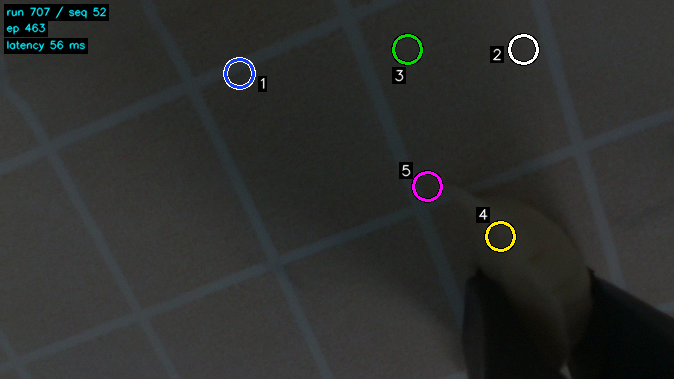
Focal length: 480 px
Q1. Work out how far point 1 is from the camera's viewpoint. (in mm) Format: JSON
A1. {"estimate_mm": 119}

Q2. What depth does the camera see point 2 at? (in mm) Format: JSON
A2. {"estimate_mm": 116}

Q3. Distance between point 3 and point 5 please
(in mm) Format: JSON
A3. {"estimate_mm": 35}

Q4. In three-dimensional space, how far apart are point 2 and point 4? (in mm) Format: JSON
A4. {"estimate_mm": 45}

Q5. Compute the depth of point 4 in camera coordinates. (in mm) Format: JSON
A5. {"estimate_mm": 114}

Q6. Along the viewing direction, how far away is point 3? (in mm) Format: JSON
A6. {"estimate_mm": 116}

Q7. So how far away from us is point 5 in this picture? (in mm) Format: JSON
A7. {"estimate_mm": 124}

